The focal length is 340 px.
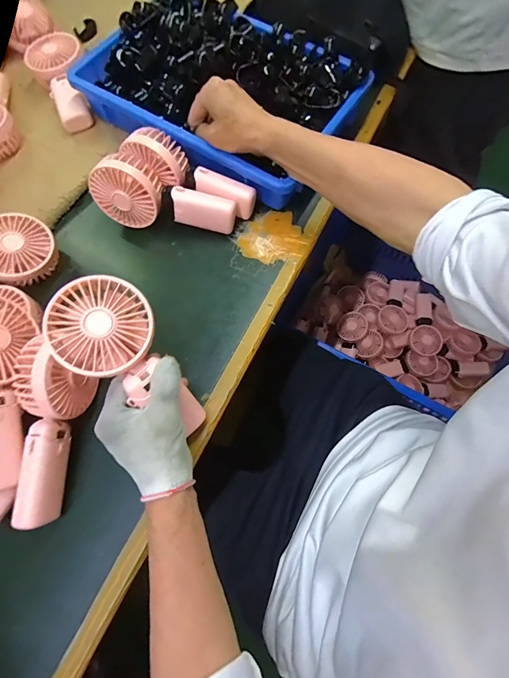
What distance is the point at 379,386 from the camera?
1.831 feet

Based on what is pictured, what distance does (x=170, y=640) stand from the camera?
0.861ft

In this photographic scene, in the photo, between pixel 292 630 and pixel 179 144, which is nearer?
pixel 292 630

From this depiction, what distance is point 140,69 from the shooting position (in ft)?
1.581

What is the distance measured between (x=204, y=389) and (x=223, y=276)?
0.490ft

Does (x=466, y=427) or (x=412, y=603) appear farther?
(x=466, y=427)

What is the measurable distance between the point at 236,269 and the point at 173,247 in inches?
3.75

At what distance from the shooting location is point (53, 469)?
1.093 feet

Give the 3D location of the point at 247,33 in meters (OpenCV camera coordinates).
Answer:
(-0.010, -0.429, 0.480)

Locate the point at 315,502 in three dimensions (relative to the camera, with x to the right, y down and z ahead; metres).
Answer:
(0.077, 0.207, 0.433)

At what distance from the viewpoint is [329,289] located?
3.662 feet

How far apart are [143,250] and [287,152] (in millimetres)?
225

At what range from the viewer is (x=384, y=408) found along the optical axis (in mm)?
516

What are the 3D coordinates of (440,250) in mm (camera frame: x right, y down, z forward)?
(172, -82, 315)

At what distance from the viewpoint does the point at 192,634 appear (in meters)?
0.264

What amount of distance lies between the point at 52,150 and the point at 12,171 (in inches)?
2.58

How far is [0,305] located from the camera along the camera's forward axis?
0.350 metres

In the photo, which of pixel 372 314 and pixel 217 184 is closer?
pixel 217 184

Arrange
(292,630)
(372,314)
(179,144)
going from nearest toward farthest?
(292,630) < (179,144) < (372,314)

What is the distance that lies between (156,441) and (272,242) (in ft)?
0.952

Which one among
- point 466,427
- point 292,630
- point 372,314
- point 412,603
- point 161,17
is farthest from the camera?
point 372,314

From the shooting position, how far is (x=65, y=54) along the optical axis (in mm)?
532

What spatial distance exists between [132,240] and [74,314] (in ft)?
0.685
